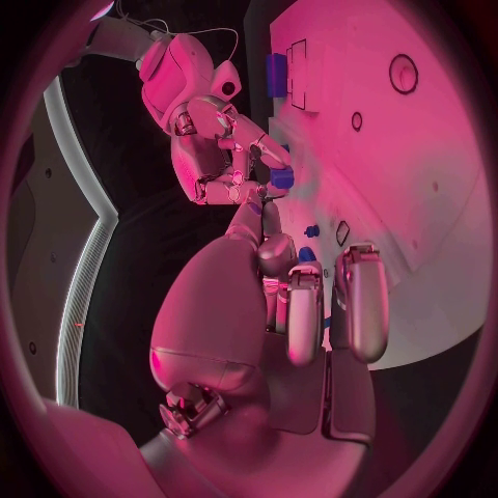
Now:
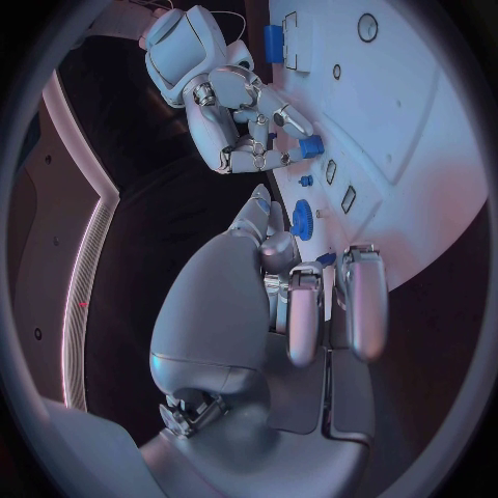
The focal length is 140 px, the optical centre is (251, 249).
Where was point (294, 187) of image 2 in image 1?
[298, 232]
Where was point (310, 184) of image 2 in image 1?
[316, 234]
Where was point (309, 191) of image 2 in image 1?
[315, 241]
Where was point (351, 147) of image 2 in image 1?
[368, 215]
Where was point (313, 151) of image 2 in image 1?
moved
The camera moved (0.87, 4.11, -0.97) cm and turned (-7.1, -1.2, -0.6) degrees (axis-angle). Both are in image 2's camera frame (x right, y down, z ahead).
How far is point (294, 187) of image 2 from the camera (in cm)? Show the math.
Same point in image 1: (298, 232)
Lens distortion: too large to triangulate
Depth ≈ 26.8 cm
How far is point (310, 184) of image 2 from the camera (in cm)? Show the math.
Same point in image 1: (316, 234)
Lens distortion: too large to triangulate
Depth ≈ 19.2 cm
